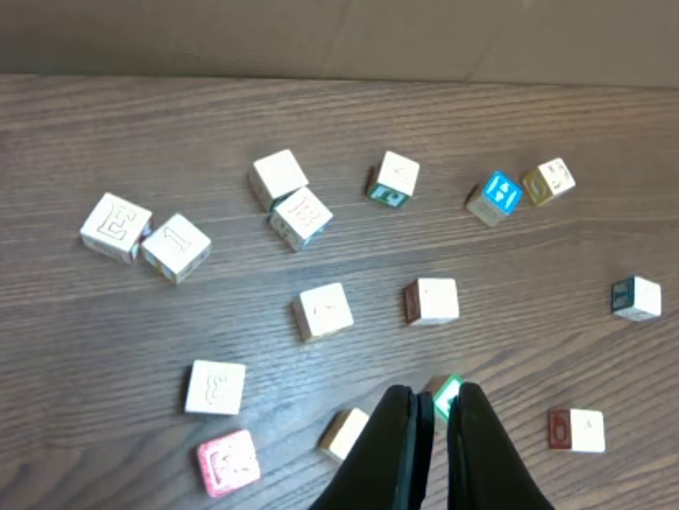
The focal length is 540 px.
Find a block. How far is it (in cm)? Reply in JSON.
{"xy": [115, 226], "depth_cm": 32.8}
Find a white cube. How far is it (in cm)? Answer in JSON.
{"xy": [214, 387], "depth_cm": 31.9}
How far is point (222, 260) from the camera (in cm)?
37.6
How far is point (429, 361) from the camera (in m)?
0.410
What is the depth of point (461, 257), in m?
0.453
